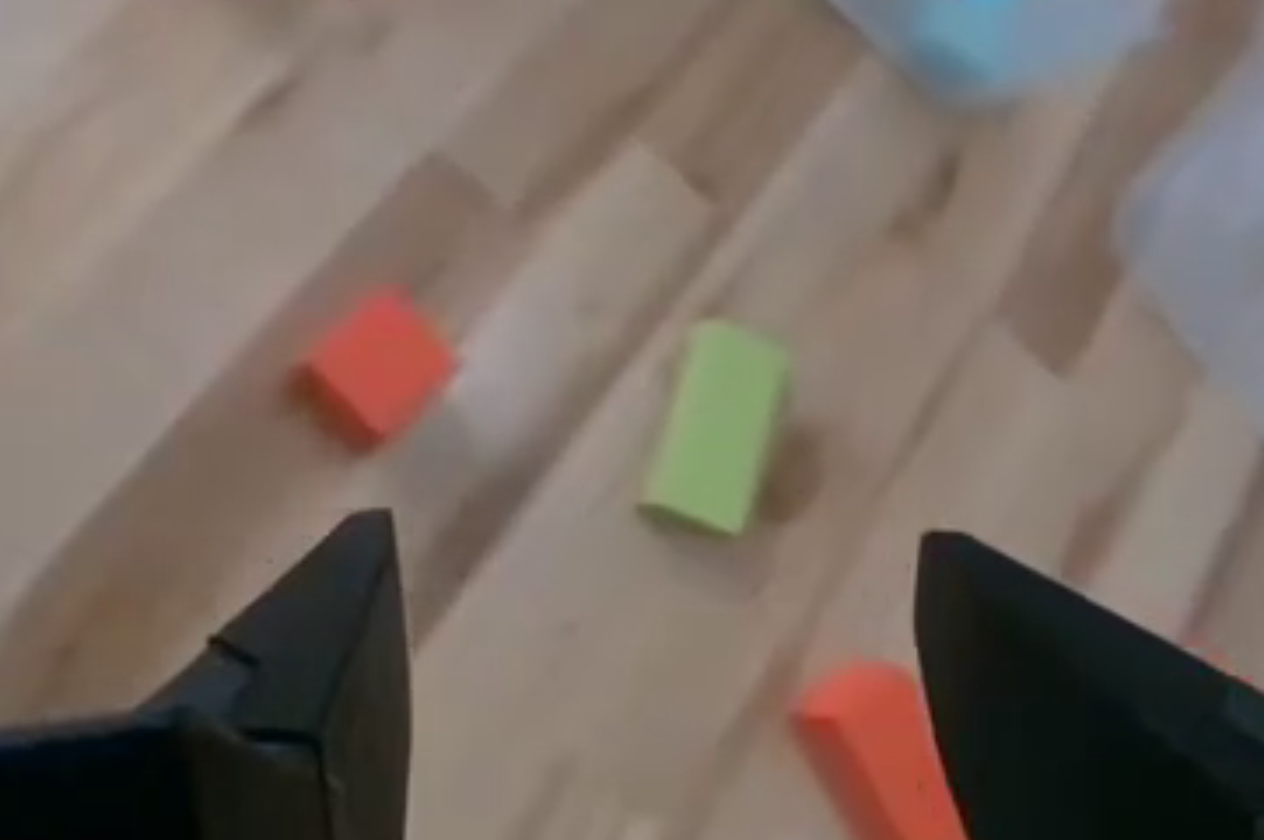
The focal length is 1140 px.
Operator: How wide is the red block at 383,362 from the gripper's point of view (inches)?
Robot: Around 1.3 inches
